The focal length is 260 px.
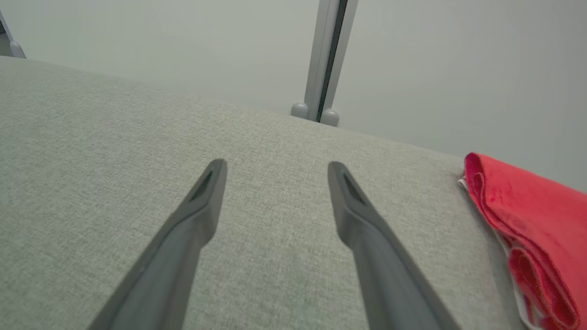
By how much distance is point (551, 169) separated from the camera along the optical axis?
0.511 meters

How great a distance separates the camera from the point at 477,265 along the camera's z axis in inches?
6.50

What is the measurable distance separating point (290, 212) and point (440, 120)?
0.469 metres

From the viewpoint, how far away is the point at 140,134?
22.3 cm

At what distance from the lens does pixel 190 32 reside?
0.548 meters

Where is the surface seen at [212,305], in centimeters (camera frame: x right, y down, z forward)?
(-3.9, 6.8, 12.4)

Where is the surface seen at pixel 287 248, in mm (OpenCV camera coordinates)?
(-4, 49, 153)

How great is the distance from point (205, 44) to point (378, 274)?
61.3 centimetres

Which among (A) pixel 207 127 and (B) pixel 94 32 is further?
(B) pixel 94 32

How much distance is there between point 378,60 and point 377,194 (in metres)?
0.369

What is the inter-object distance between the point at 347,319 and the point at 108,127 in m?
0.247

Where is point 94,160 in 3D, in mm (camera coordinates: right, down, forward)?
(-154, -4, 188)

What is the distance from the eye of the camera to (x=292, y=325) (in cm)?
12.3

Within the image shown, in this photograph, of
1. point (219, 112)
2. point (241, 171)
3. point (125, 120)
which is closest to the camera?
point (241, 171)

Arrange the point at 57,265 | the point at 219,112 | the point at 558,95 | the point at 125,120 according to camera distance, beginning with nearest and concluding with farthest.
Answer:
the point at 57,265, the point at 125,120, the point at 219,112, the point at 558,95

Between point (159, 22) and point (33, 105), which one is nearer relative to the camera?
point (33, 105)

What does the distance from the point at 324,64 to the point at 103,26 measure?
574 millimetres

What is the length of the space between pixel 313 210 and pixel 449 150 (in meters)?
0.489

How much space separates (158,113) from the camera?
0.262 m

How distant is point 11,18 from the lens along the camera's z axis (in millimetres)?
672

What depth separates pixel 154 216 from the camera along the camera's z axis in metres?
0.157

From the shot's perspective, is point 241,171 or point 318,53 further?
point 318,53

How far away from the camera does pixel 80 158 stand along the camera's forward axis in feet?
0.616
